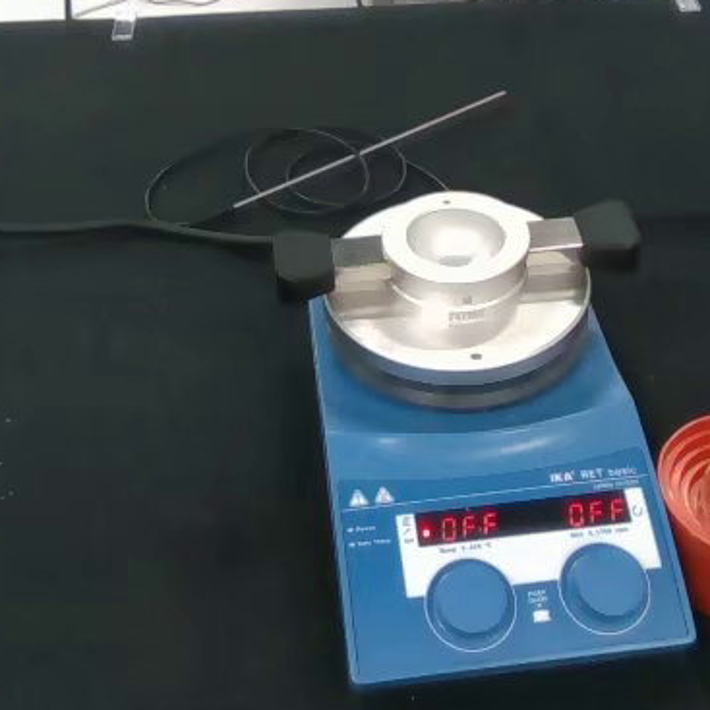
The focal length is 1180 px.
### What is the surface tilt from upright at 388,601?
75 degrees

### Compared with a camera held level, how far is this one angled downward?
44 degrees

